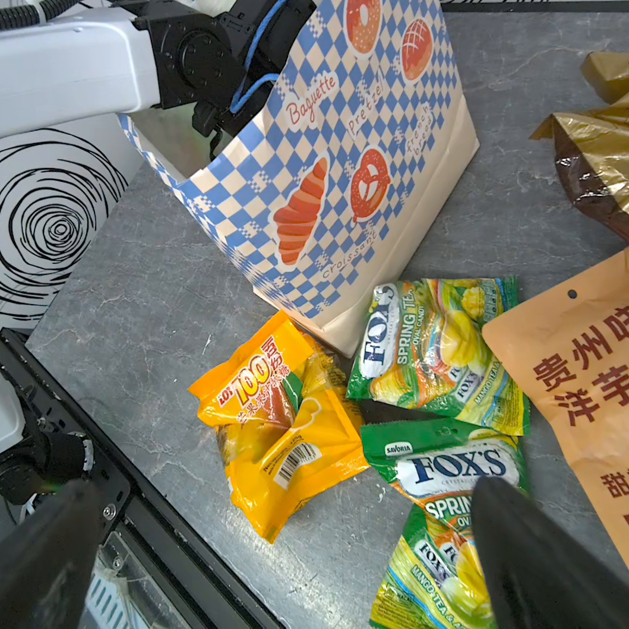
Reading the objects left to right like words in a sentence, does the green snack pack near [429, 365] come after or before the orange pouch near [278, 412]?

After

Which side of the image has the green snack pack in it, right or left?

Right

